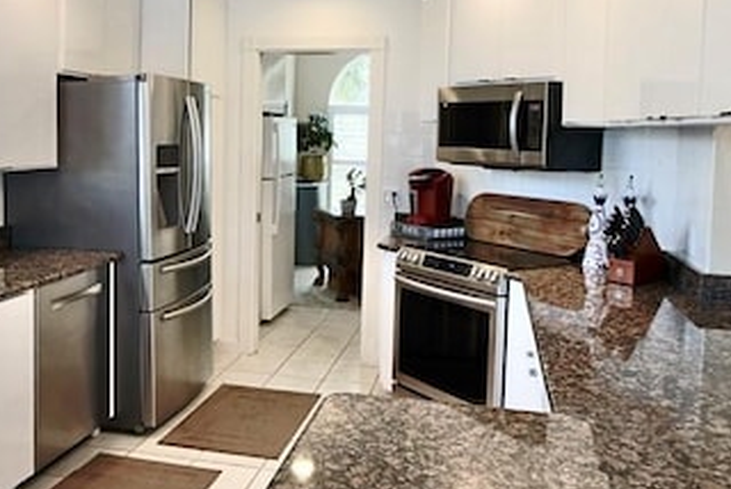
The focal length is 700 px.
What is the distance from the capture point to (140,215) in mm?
3275

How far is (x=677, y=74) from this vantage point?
1961 millimetres

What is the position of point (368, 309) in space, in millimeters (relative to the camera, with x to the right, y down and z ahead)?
(8, 395, 4516)

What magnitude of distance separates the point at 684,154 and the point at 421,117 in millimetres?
1742

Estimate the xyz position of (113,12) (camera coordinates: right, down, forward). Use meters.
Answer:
(-1.39, -1.28, 3.67)

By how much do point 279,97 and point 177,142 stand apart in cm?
261

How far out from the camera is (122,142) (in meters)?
3.22

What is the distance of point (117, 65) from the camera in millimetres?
3772

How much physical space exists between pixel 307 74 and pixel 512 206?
4431 mm

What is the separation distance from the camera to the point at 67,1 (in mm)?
3230

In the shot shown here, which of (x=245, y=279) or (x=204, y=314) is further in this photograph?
(x=245, y=279)

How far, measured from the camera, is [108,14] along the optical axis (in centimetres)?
362

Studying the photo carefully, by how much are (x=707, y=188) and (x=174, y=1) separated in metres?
3.00

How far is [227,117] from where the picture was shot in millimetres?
4521

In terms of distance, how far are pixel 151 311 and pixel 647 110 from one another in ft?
7.69

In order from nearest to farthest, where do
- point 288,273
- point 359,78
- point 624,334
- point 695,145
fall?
point 624,334 → point 695,145 → point 288,273 → point 359,78

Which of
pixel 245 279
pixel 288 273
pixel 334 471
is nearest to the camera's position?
pixel 334 471

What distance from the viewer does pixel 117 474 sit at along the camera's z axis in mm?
3100

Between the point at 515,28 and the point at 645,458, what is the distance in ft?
8.56

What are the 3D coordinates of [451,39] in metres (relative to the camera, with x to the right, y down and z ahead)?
(0.46, -1.12, 3.78)

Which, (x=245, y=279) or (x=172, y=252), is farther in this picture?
(x=245, y=279)

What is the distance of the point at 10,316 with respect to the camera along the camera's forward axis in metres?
2.61

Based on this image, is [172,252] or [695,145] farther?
[172,252]
